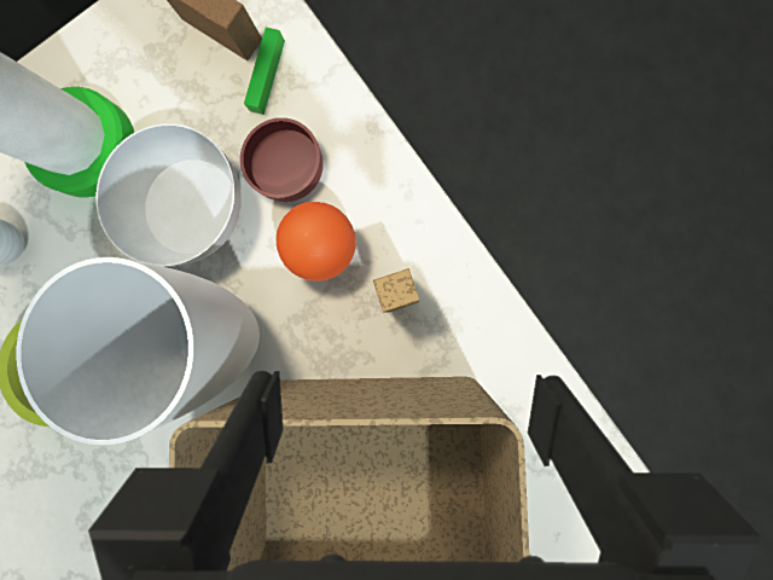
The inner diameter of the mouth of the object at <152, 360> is 4 inches.
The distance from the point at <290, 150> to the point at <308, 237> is 4 inches.
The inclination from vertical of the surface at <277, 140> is 90 degrees.
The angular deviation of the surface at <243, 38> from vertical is 0 degrees.
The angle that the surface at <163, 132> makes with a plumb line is 9 degrees.
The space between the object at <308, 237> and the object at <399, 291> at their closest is 1 inch.
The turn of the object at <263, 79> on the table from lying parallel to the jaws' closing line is 76 degrees.
